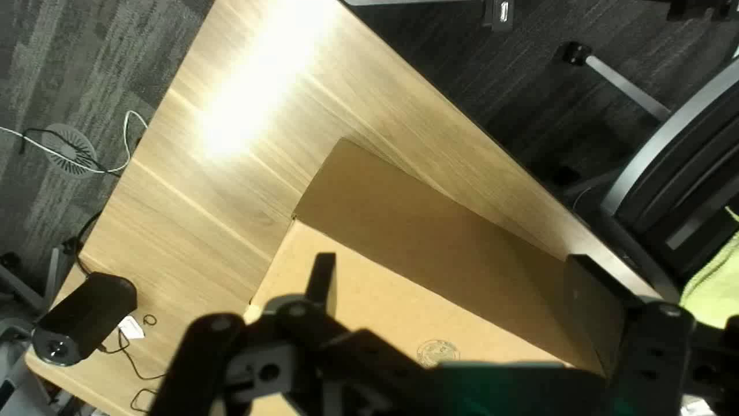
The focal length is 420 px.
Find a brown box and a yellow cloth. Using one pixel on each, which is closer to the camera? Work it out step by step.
Brown box: at (450, 286), depth ≈ 48.8 cm
Yellow cloth: at (709, 299), depth ≈ 43.2 cm
Depths: 43.2 < 48.8
Closer: yellow cloth
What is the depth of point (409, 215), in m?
0.580
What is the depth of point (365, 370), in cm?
8.5
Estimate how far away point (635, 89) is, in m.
1.138
